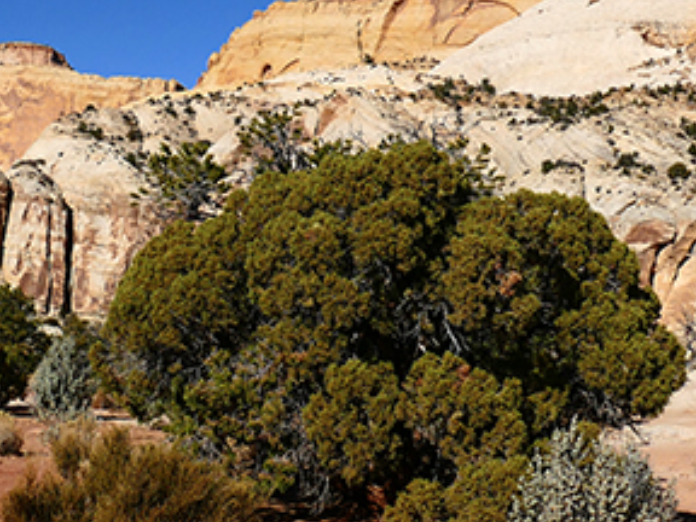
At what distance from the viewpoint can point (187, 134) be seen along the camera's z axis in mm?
50367

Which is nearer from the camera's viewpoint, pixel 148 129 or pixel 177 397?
pixel 177 397

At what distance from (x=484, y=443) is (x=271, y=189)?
11.0 ft

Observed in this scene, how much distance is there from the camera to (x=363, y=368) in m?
7.46

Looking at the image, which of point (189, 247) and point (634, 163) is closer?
point (189, 247)

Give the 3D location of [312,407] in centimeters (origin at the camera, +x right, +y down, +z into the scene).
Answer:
(-33, 124, 745)

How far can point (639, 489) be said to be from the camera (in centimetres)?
674

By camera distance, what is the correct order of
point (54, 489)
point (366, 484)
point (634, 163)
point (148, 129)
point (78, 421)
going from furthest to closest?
1. point (148, 129)
2. point (634, 163)
3. point (78, 421)
4. point (366, 484)
5. point (54, 489)

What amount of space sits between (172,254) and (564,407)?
13.0 feet

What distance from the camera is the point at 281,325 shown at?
7729 millimetres

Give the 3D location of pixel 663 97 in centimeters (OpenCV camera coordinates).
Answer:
(1668, -884, 4830)

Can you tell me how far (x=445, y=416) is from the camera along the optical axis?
728cm

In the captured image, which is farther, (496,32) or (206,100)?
(496,32)

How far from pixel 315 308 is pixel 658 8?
58209mm

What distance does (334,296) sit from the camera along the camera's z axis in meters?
7.65

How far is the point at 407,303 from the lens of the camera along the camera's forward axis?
26.9 feet

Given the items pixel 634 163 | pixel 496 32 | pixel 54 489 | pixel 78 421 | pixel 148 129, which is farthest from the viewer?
pixel 496 32

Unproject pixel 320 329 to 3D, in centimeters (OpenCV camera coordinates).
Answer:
(-28, 60, 769)

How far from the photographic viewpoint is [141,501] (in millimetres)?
6068

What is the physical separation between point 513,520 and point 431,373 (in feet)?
4.49

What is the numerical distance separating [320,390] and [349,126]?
38.1 meters

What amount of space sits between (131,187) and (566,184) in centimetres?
2135

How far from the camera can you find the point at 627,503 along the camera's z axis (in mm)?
6417
